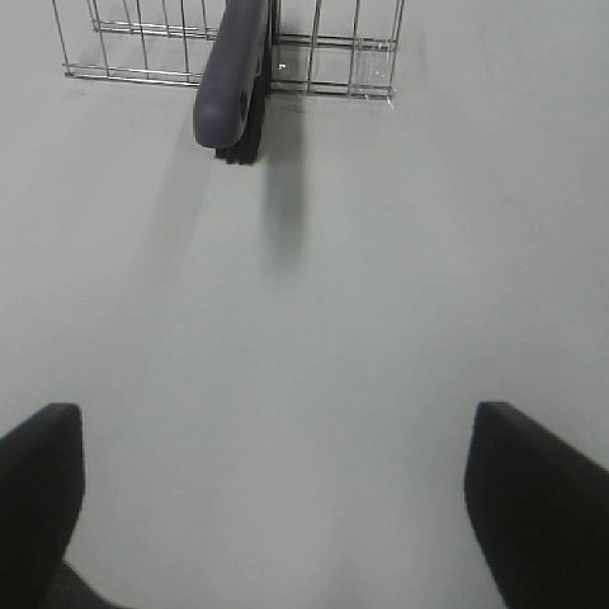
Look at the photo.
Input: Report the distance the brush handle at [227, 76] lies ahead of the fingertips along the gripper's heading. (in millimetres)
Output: 267
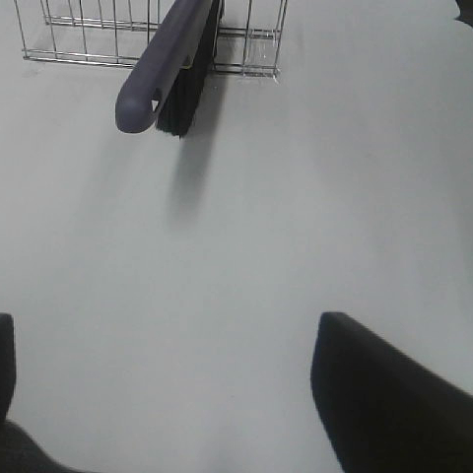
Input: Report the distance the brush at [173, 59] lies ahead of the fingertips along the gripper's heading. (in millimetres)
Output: 286
